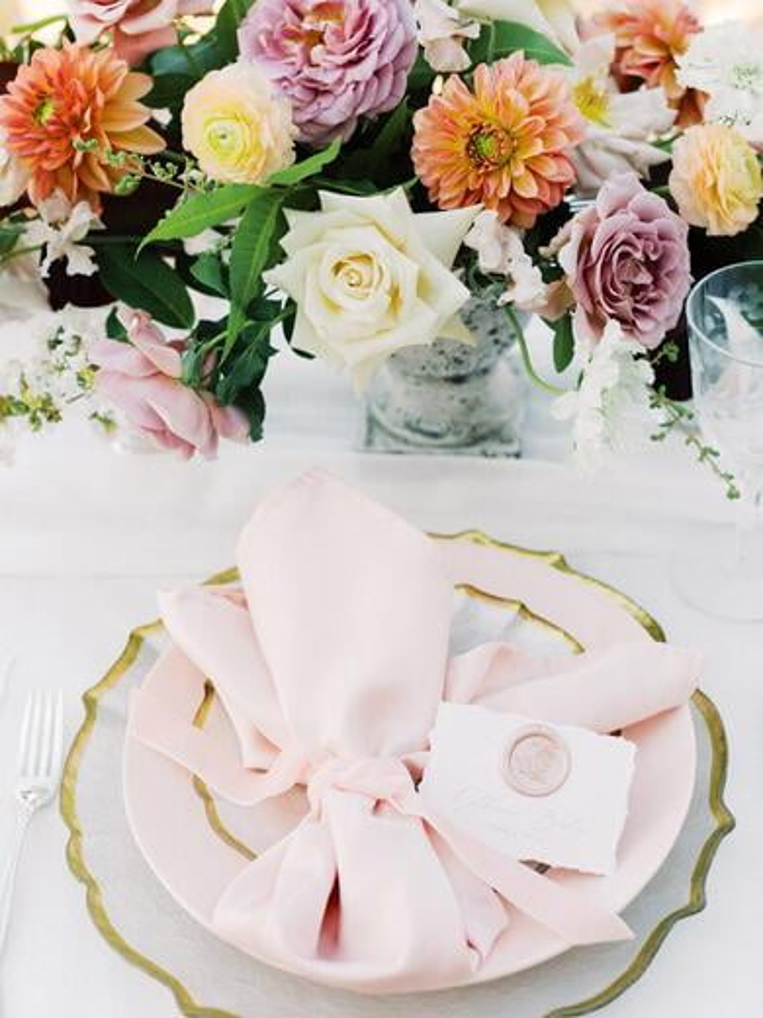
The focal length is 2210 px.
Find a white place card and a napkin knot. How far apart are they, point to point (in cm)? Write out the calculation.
White place card: pixel (531, 786), depth ≈ 105.7 cm
Napkin knot: pixel (360, 778), depth ≈ 105.5 cm
Gap in the image plane ≈ 8.1 cm
Depth gap = 105.7 − 105.5 = 0.2 cm
Distance = √(gap in the image plane² + depth gap²) = √(8.1² + 0.2²) = 8.1 cm
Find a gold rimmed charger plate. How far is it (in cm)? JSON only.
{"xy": [214, 819], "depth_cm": 108.1}
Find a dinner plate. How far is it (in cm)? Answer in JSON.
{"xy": [249, 832], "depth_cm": 107.7}
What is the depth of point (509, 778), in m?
1.061
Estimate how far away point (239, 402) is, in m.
1.207
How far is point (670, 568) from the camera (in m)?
1.273
